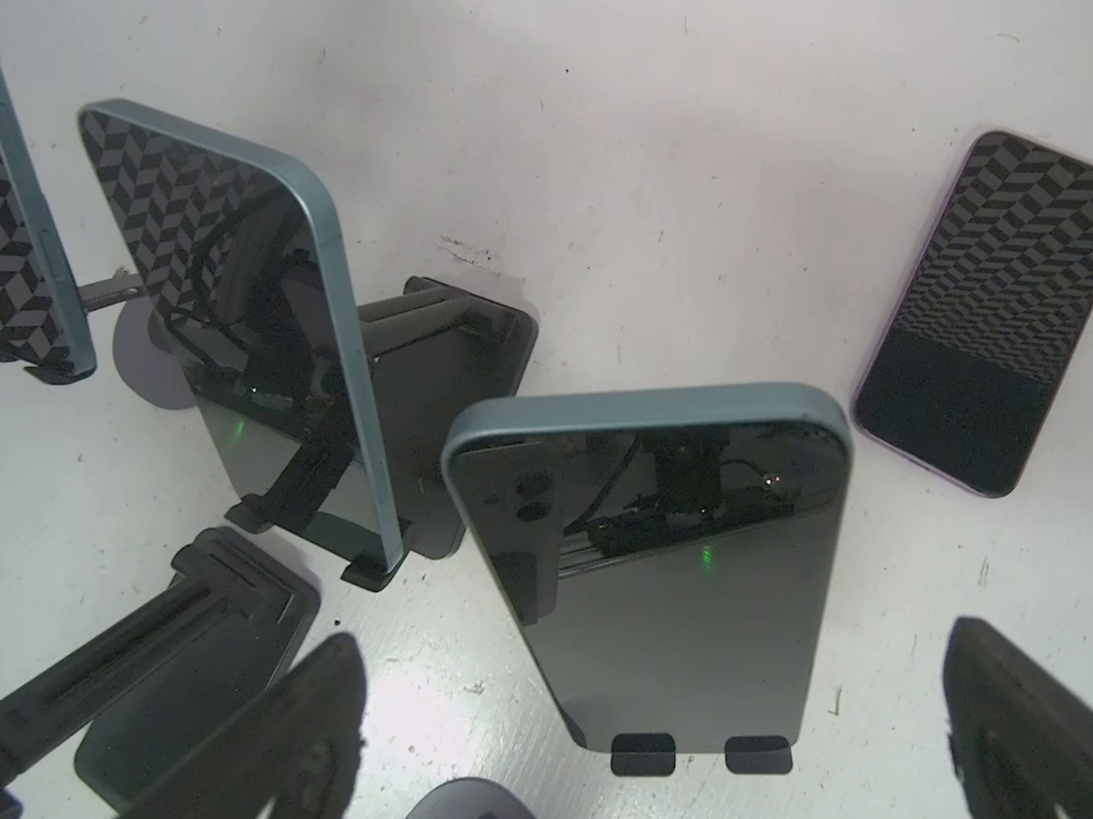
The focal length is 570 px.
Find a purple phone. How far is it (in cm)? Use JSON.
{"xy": [997, 319], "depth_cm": 24.9}
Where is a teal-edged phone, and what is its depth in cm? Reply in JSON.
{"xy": [651, 585], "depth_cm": 12.0}
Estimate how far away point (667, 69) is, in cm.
30.6
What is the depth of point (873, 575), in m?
0.24
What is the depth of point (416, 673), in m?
0.26
